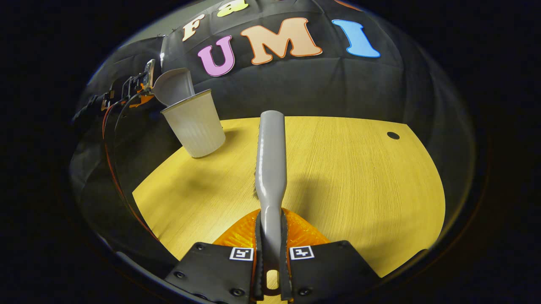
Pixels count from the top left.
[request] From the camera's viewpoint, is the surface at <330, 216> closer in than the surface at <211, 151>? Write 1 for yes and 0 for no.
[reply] 1
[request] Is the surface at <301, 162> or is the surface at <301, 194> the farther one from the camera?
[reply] The surface at <301, 162>.
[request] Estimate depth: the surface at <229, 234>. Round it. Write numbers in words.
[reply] Nine centimetres.
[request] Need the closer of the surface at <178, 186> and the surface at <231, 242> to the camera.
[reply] The surface at <231, 242>.
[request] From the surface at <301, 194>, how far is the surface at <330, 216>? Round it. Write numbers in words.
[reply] Seven centimetres.
